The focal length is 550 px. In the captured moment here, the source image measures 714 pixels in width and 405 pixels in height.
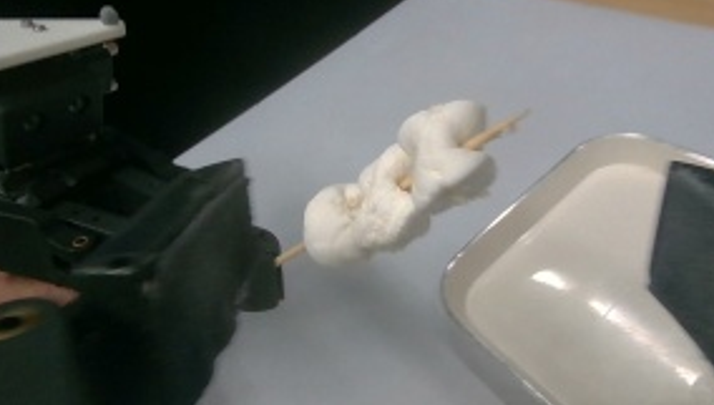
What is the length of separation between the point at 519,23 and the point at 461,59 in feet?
0.204

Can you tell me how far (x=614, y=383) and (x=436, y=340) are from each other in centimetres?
8.7

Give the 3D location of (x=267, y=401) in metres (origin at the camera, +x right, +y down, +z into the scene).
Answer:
(-0.046, 0.105, 0.301)

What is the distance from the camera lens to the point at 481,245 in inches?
11.54

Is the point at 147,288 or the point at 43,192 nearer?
the point at 147,288

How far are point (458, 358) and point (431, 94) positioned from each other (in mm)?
234

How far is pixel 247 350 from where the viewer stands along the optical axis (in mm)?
331

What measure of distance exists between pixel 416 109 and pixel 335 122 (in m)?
0.075

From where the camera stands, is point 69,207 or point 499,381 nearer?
point 69,207

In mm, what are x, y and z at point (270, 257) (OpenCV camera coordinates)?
(-29, 18, 190)

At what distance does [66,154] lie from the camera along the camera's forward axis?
232mm

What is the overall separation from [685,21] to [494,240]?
267 millimetres

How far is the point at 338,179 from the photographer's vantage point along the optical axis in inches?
16.11

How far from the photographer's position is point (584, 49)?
0.399 meters

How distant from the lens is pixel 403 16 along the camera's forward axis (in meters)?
0.561

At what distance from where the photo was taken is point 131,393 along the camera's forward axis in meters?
0.071

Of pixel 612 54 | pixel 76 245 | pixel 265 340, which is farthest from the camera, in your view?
pixel 612 54

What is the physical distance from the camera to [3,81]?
21.0cm

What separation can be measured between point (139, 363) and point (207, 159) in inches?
18.00

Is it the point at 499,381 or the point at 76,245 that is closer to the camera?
the point at 76,245

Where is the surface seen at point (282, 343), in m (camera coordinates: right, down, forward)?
(-0.042, 0.080, 0.324)

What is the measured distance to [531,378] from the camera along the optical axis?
0.797ft

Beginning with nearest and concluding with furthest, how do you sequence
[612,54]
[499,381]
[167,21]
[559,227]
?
[499,381], [559,227], [612,54], [167,21]
